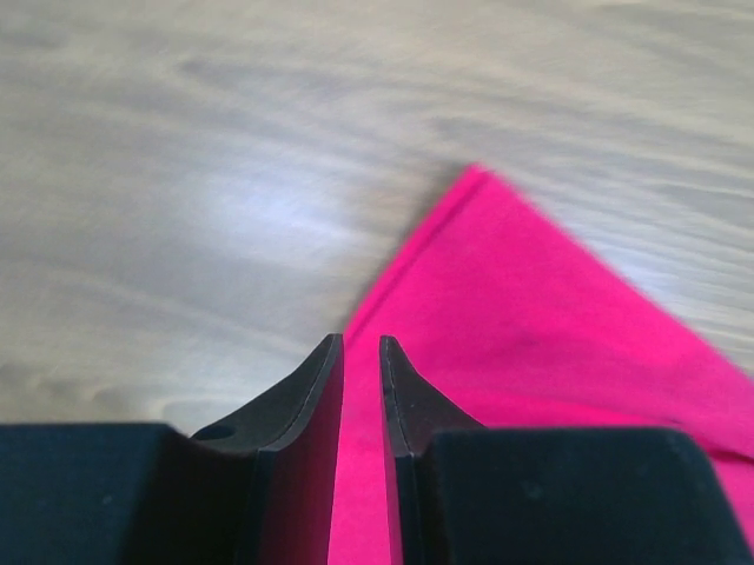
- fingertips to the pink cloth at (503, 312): 10 centimeters.
